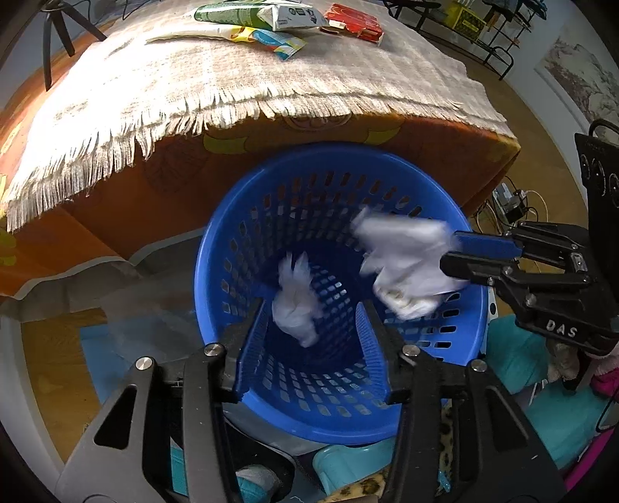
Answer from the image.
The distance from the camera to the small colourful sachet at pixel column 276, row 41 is 149 mm.
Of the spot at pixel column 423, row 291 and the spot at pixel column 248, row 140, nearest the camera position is the spot at pixel column 248, row 140.
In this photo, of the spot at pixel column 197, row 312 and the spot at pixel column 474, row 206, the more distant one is the spot at pixel column 474, row 206.
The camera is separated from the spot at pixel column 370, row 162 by 210 mm.
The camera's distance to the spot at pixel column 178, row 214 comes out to 212 mm.
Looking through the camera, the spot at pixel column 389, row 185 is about 232 mm away.
